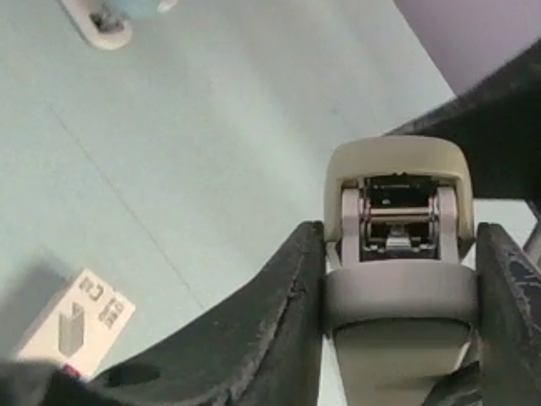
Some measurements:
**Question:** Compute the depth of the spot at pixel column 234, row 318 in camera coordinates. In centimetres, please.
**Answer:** 9.7

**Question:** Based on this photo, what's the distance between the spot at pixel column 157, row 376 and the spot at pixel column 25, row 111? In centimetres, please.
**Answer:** 33.4

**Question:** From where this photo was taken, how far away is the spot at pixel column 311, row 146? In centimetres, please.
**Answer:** 53.0

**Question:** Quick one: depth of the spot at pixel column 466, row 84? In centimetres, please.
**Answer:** 79.2

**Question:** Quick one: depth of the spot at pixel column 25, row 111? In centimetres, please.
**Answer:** 38.7

